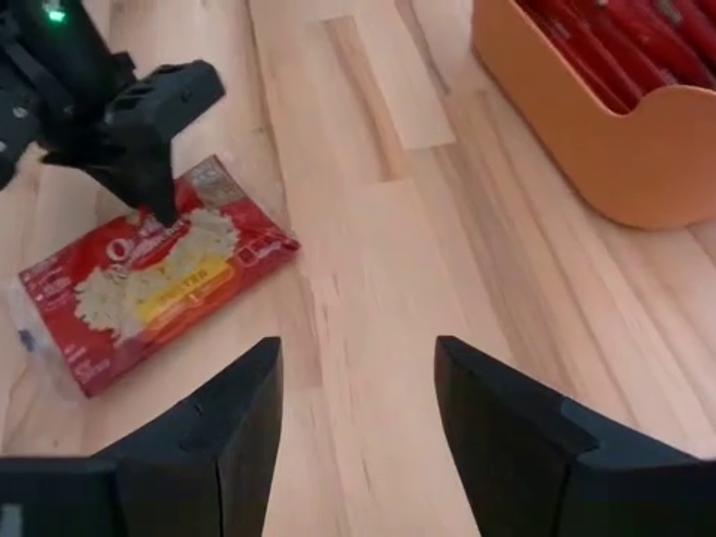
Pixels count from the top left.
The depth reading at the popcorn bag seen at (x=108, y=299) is 29.9 centimetres.
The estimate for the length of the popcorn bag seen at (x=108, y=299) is 16.7 centimetres.
